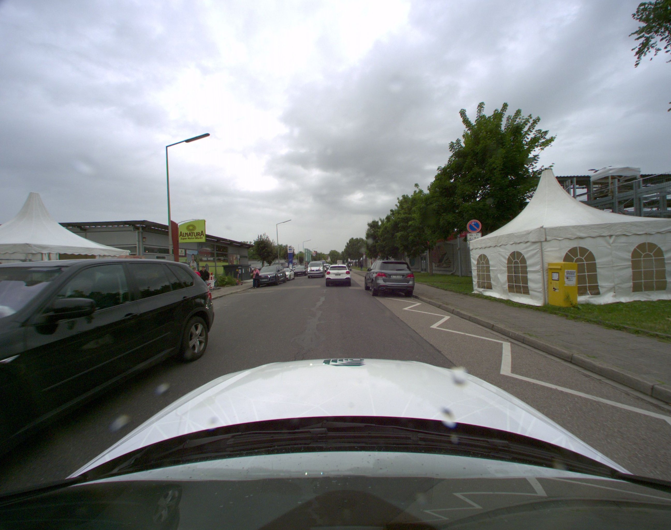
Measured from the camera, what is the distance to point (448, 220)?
14.2m

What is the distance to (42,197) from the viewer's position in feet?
42.8

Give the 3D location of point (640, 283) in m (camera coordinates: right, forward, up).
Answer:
(10.07, 8.43, -0.66)

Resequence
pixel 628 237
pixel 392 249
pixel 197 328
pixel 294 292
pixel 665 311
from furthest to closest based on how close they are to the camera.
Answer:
pixel 392 249 > pixel 294 292 > pixel 628 237 > pixel 665 311 > pixel 197 328

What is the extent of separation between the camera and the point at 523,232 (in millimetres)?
8047

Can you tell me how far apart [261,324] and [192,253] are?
2251cm

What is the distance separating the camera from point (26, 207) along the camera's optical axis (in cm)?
1250

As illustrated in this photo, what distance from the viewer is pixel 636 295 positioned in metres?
7.41

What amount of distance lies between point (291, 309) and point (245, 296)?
574 cm

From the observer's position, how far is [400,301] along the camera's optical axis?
10508 mm

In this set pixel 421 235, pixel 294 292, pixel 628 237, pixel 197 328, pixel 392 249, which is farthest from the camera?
pixel 392 249

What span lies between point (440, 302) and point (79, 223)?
23.1 metres

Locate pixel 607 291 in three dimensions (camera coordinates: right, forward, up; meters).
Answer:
(7.82, 7.34, -0.80)

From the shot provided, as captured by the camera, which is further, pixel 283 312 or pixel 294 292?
pixel 294 292

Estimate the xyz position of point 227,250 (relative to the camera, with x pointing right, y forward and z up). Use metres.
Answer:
(-17.22, 38.44, 1.91)

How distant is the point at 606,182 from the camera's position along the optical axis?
36.1 ft

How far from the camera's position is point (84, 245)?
12844 mm

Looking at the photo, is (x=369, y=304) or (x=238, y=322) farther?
(x=369, y=304)

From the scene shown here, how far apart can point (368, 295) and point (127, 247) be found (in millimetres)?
18276

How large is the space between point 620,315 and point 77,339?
9679mm

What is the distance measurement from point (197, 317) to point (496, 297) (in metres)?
9.88

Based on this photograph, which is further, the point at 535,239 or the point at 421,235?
the point at 421,235

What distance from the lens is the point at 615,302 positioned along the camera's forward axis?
23.4 ft
